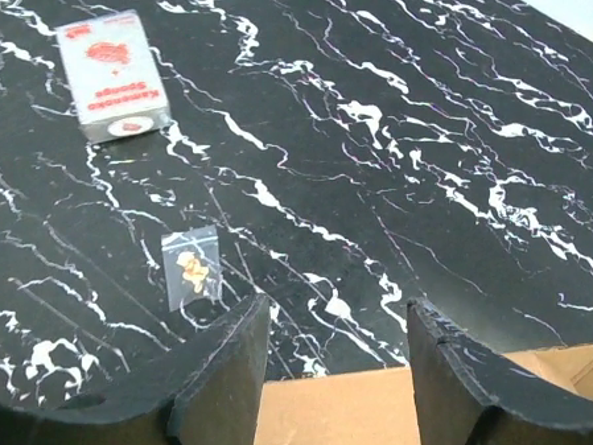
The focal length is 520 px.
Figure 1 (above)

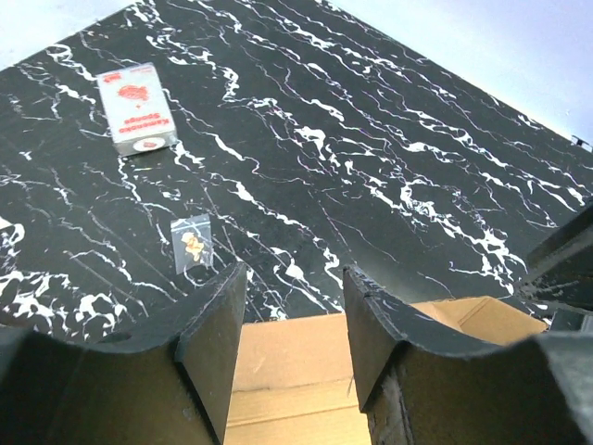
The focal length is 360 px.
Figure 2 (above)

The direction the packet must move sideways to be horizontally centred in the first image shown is right.
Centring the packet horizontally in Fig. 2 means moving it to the right.
